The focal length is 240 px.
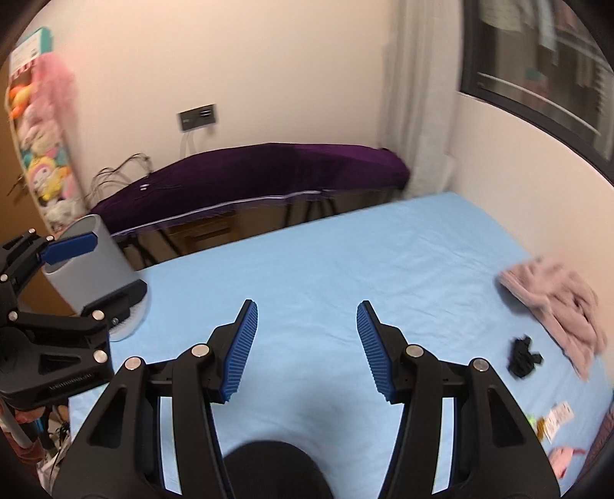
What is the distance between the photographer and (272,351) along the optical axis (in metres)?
0.487

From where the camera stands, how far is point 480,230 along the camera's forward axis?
77.9cm

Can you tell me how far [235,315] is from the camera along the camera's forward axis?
558 mm

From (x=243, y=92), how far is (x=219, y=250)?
0.706 metres

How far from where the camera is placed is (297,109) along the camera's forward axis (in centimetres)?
98.8

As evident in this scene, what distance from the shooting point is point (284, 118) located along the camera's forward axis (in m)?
0.997

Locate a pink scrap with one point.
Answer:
[562,459]

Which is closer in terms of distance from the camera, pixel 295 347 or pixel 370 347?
pixel 370 347

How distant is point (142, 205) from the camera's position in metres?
0.748

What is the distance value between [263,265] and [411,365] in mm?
630

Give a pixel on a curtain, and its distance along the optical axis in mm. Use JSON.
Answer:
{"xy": [415, 100], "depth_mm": 856}

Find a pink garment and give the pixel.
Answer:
[557, 303]

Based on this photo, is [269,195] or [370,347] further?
[269,195]

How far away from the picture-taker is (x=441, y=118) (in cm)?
80.8

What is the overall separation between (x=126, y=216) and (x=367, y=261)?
2.983 ft

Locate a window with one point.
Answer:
(537, 69)

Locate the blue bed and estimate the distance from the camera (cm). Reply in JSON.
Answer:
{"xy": [307, 261], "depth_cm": 68.9}

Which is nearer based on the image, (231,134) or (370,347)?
(370,347)

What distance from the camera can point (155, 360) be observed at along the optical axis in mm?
446

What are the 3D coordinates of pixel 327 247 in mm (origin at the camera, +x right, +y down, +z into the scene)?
(65, -1, 731)

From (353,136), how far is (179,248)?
116.1cm

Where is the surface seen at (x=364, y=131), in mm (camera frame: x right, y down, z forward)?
(321, -652, 1182)

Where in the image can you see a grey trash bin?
[90,265]
